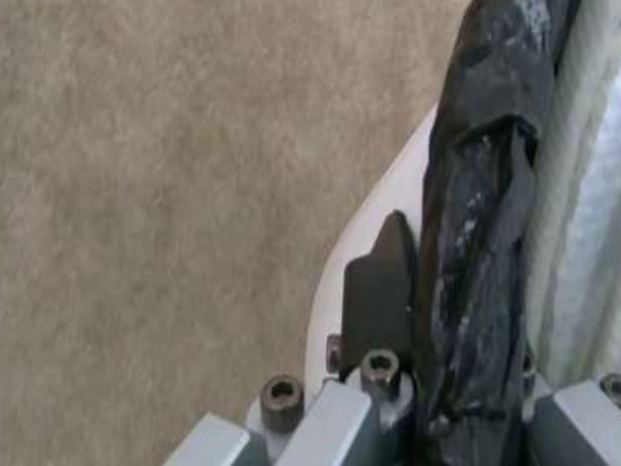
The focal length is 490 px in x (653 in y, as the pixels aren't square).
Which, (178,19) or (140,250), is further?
(178,19)

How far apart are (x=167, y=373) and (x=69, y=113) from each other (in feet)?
0.564

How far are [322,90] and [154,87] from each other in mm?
155

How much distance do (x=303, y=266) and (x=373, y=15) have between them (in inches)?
9.22

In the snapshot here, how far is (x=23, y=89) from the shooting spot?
40.5 cm

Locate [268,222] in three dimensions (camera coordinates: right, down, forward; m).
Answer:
(-0.036, -0.007, 0.444)

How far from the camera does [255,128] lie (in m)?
0.460

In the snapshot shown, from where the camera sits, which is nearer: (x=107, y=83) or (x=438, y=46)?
(x=107, y=83)

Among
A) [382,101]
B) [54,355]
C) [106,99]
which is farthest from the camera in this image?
[382,101]

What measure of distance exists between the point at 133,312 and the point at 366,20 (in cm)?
32.6

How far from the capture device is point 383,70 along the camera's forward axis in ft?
1.728

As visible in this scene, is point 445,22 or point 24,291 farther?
point 445,22

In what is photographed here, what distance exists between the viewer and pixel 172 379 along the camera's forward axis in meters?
0.393

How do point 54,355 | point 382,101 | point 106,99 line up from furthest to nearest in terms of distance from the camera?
point 382,101 → point 106,99 → point 54,355

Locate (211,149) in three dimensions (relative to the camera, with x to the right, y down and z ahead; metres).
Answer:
(-0.084, -0.055, 0.442)

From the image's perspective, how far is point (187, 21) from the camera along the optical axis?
1.508ft

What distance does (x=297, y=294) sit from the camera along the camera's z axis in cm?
43.8

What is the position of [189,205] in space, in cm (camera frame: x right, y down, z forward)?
(-9.9, -1.7, 42.5)

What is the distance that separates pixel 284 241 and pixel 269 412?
354 mm

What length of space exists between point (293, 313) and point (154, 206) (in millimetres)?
131

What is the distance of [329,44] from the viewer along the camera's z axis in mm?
508

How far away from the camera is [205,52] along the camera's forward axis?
45.9 centimetres

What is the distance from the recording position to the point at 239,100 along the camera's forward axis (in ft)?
1.508
